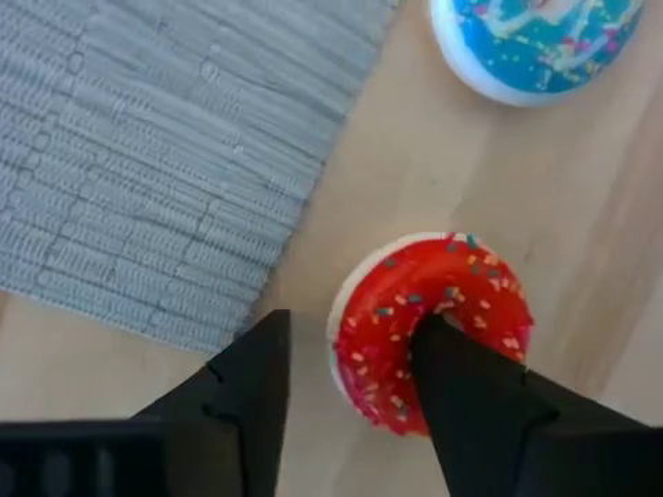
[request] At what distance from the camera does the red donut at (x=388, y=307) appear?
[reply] 10.7 cm.
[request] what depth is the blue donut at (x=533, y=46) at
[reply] 10.7 cm.
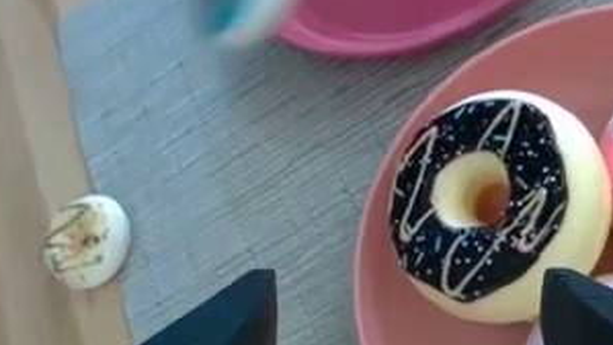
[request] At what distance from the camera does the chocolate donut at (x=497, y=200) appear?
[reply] 23.1 cm.
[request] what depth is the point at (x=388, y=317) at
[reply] 25.1 cm.
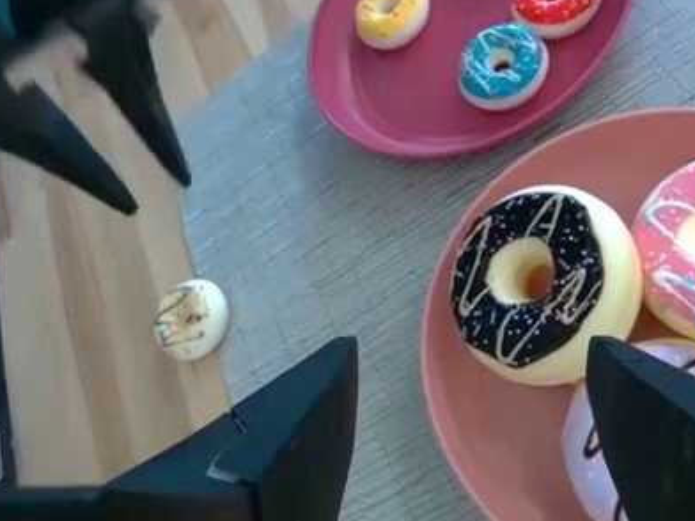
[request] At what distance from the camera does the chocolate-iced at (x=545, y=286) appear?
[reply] 22.4 cm.
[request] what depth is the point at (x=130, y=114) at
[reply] 26.7 cm.
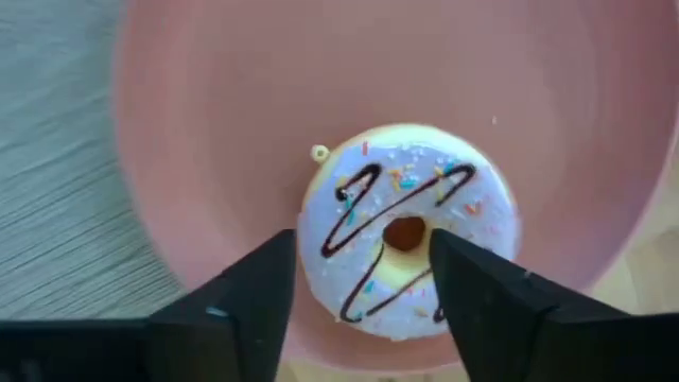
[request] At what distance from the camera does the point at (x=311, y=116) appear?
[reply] 13.8 cm.
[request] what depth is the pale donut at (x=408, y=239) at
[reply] 13.8 cm.
